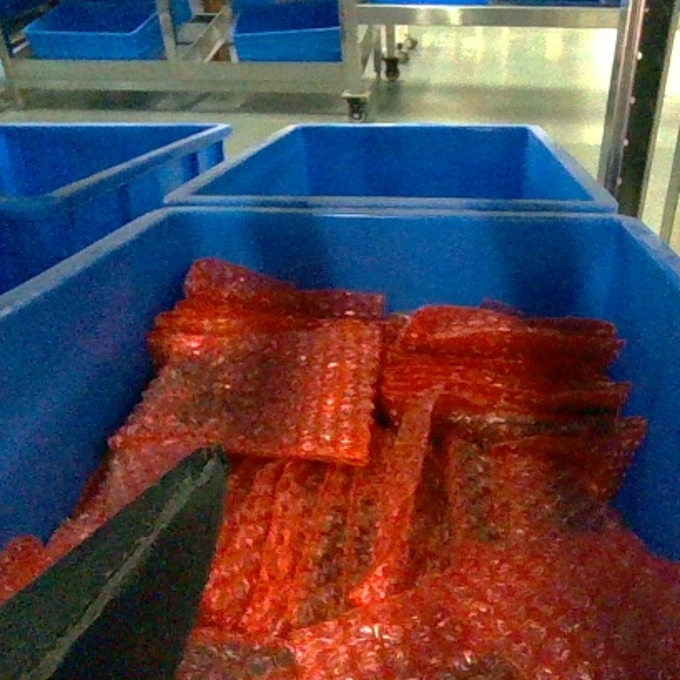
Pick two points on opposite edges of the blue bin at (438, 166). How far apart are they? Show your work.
Real size ≈ 34.5 cm
Opposite edges: (225, 163), (584, 169)
Apparent size = √((584 − 225)² + (169 − 163)²) = 359 px
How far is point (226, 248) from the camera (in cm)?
49.0
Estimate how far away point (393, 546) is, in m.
0.27
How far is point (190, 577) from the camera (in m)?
0.09
